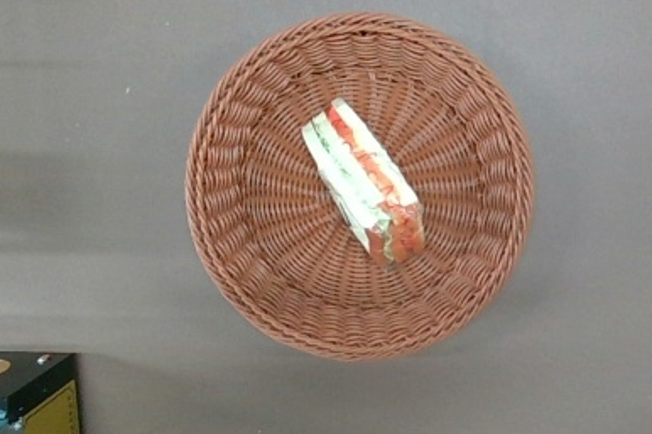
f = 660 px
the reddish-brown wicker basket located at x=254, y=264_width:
29 cm
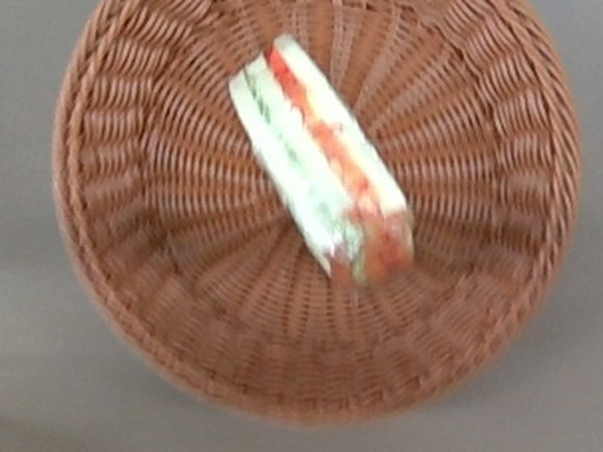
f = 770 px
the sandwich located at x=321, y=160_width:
5 cm
